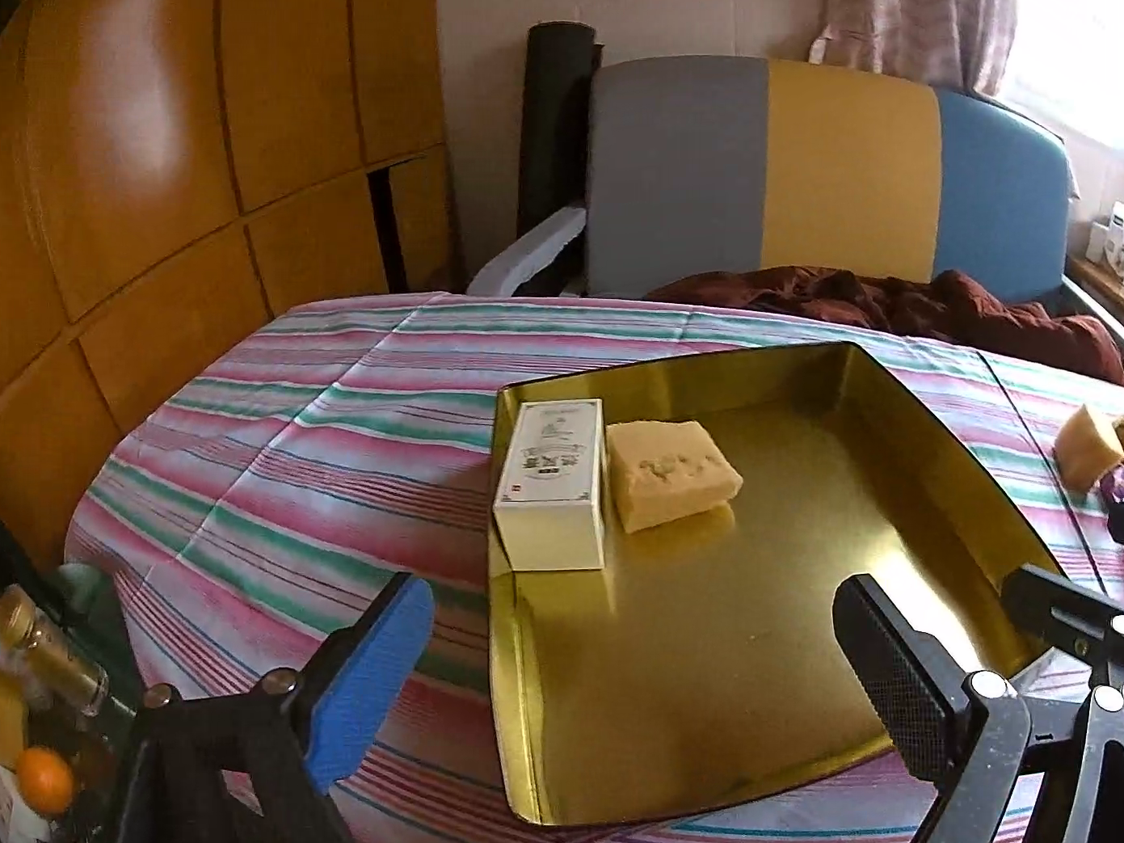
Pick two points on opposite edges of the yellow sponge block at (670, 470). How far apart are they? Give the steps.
True size ≈ 6.5 cm
Edges: (656, 421), (685, 518)
Apparent size = √((685 - 656)² + (518 - 421)²) = 101 px
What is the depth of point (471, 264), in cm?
142.7
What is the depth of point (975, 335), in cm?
65.3
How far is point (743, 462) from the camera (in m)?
0.334
